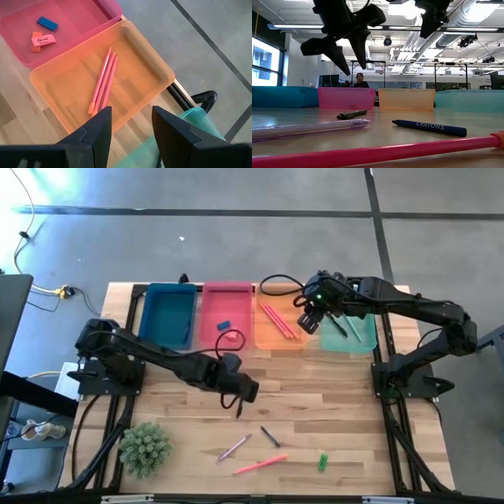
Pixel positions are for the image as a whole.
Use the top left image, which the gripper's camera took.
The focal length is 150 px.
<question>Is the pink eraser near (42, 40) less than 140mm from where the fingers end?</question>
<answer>No.</answer>
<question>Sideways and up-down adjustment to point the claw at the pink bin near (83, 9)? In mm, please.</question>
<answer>112mm to the left, 106mm up.</answer>
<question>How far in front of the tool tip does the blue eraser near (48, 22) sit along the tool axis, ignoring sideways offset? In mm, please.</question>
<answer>319mm.</answer>
